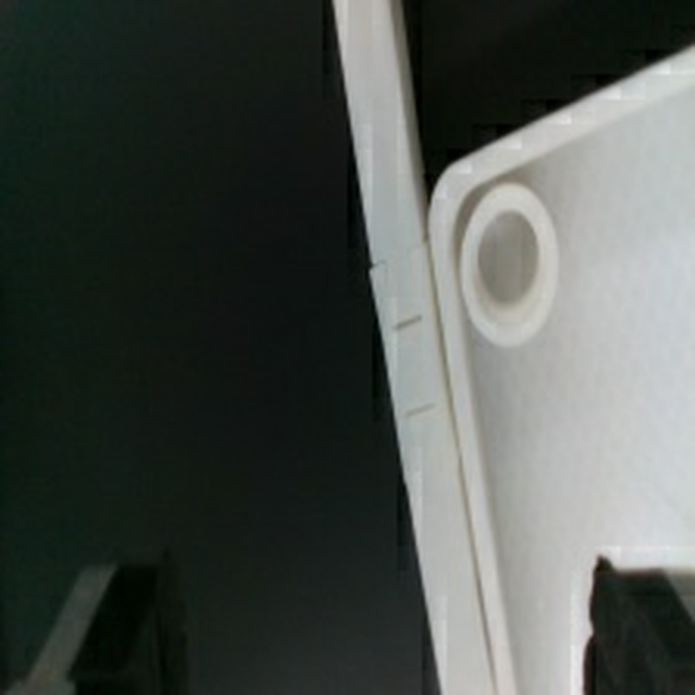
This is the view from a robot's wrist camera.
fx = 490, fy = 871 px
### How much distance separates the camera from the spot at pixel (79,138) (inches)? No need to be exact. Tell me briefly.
It's 10 inches away.

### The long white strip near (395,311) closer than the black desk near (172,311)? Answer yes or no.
Yes.

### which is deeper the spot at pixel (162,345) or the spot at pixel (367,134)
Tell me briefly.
Probably the spot at pixel (162,345).

